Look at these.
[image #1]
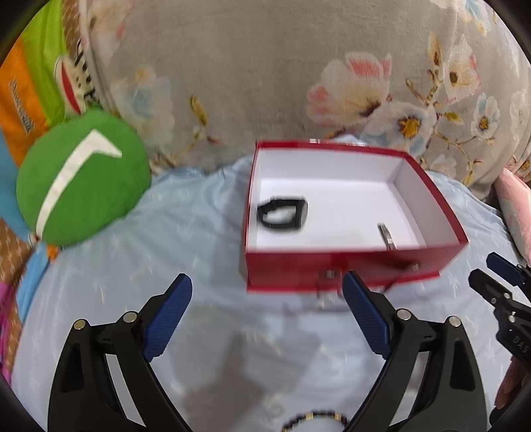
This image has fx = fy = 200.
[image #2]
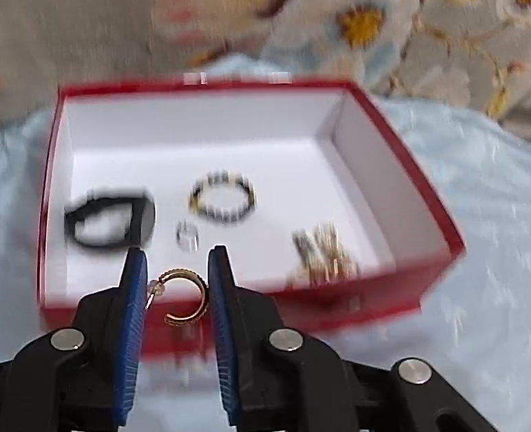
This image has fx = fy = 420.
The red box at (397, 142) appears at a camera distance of 0.406 m.
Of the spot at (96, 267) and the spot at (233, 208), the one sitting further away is the spot at (233, 208).
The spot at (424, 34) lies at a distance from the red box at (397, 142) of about 0.236 m.
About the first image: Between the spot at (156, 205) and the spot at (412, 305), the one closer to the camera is the spot at (412, 305).
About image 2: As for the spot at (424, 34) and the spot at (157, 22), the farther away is the spot at (424, 34).
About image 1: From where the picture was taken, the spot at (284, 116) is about 0.378 m away.
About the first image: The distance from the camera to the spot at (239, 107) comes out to 0.357 m.
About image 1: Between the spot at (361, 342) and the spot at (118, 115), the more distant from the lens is the spot at (118, 115).
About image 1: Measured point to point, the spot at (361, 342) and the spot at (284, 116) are 0.406 m apart.
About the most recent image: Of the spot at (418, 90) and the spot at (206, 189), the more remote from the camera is the spot at (418, 90).
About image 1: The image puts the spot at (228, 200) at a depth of 0.369 m.
